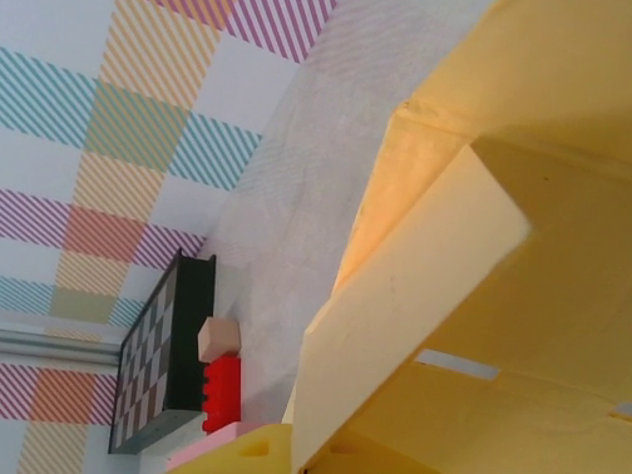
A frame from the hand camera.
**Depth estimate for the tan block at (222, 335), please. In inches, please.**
17.5 inches

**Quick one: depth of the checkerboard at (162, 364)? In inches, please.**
21.0 inches

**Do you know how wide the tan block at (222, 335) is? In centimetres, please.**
3.8 centimetres

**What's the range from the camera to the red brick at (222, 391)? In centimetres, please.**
41.9 centimetres

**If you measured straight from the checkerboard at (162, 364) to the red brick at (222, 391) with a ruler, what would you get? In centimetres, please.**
14.1 centimetres

